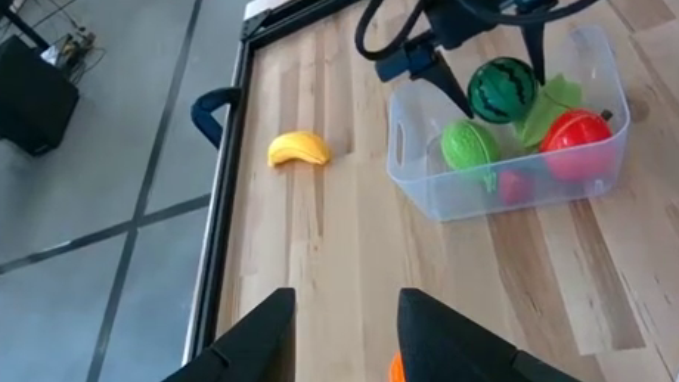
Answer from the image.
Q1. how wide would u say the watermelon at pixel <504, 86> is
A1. 59 millimeters

